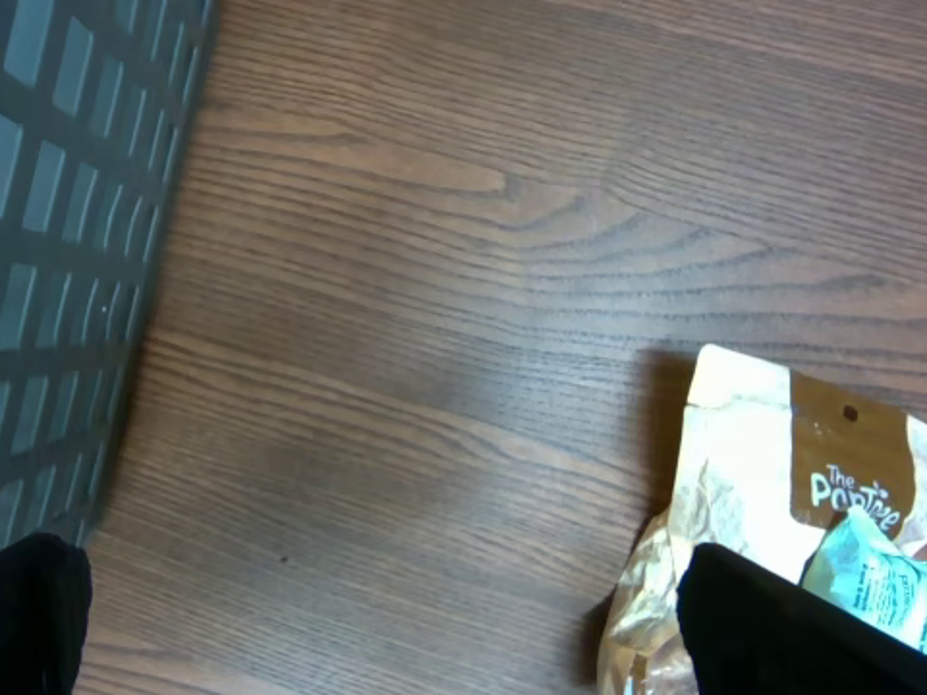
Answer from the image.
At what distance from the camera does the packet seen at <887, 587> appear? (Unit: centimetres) 23.6 cm
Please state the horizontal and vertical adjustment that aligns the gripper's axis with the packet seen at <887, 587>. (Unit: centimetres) Right: 19.5 cm, down: 11.3 cm
